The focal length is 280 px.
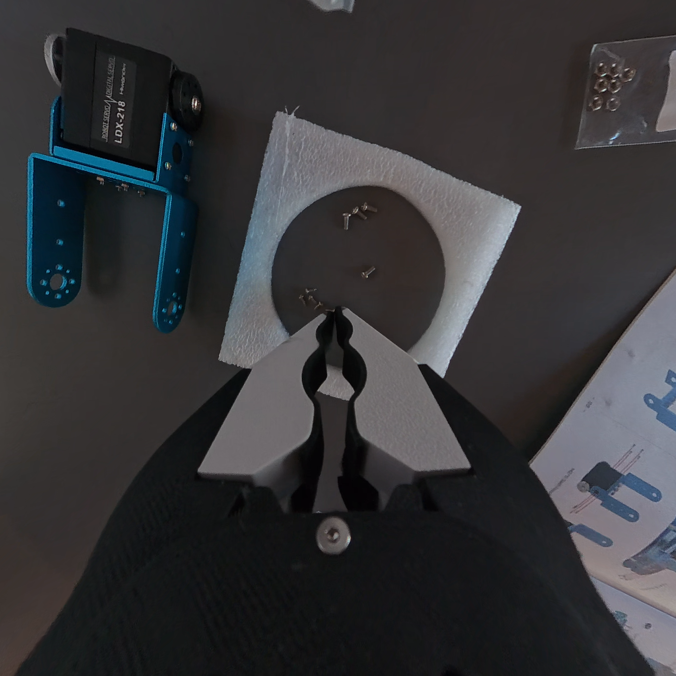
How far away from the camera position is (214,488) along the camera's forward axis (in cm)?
6.2

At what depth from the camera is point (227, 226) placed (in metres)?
0.143

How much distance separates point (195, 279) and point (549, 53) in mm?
194

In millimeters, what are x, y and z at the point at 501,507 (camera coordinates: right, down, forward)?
(33, 34, 58)

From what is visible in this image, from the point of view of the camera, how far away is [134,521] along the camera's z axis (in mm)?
56

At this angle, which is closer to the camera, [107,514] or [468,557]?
[468,557]

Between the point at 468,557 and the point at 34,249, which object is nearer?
the point at 468,557

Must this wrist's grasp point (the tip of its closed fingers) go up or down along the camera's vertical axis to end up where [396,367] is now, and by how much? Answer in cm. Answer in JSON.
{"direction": "down", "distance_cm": 2.3}

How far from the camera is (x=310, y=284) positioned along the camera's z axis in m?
0.151

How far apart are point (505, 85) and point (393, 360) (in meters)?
0.136

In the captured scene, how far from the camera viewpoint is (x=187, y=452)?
69 millimetres

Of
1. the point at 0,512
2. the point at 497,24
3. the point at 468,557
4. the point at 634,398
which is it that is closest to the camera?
the point at 468,557

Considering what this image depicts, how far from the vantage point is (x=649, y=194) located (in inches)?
5.46

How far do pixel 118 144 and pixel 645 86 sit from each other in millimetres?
228

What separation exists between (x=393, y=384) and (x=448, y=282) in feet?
0.268

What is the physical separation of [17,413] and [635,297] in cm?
35.8

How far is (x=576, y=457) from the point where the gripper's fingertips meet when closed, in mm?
166

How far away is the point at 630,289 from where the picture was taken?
0.496 feet

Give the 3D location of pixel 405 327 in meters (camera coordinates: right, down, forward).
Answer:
(0.037, -0.006, 0.157)

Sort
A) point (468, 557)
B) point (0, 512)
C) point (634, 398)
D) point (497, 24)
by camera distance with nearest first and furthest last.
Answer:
1. point (468, 557)
2. point (497, 24)
3. point (634, 398)
4. point (0, 512)

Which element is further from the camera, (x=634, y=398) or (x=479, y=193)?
(x=634, y=398)

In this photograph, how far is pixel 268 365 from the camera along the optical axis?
0.097 m

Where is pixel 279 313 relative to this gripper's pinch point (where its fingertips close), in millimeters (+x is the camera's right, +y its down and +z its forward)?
(-30, 0, 2)

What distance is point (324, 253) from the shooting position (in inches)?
5.78

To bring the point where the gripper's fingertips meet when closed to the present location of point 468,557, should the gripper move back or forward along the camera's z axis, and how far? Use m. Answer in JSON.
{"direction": "back", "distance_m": 0.106}

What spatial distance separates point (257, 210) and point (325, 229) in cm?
3.4

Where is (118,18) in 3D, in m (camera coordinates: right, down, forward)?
(-0.093, -0.136, 0.120)
